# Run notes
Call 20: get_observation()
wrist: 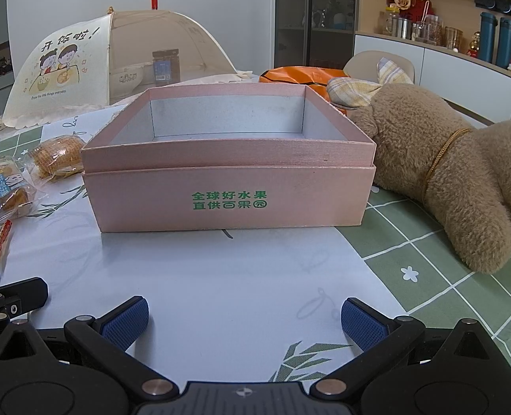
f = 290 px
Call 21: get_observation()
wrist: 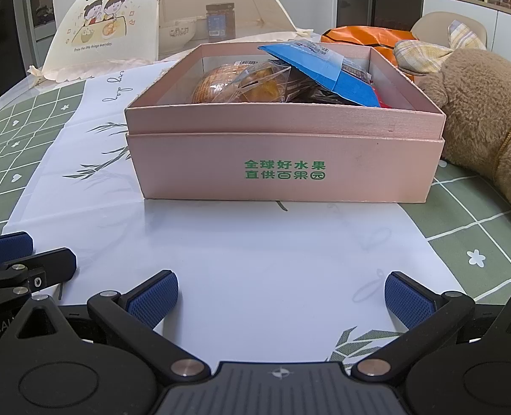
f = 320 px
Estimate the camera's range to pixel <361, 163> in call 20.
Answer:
0.187 m
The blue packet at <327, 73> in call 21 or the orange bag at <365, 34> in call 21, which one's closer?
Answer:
the blue packet
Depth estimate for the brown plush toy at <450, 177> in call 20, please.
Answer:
0.182 m
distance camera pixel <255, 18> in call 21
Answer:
0.667 m
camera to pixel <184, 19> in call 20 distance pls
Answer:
0.670 m
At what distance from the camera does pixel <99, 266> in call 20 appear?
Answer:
0.172 m
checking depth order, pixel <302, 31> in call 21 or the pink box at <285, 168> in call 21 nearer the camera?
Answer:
the pink box at <285, 168> in call 21
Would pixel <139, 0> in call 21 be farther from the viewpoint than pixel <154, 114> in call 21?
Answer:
yes
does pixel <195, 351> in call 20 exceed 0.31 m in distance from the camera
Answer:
no
